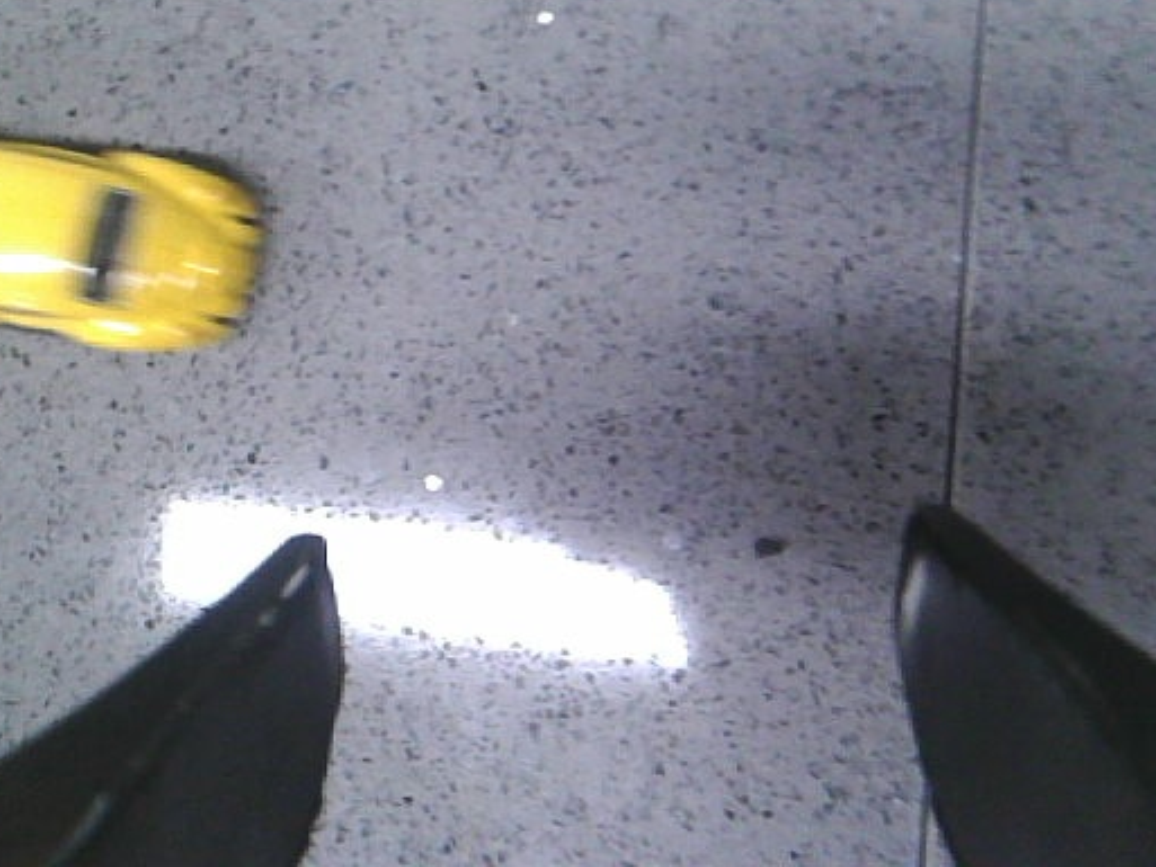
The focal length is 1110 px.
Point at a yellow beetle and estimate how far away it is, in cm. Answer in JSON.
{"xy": [122, 248], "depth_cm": 26.0}
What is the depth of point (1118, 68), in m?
0.263
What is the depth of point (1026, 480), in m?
0.257
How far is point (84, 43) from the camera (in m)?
0.286
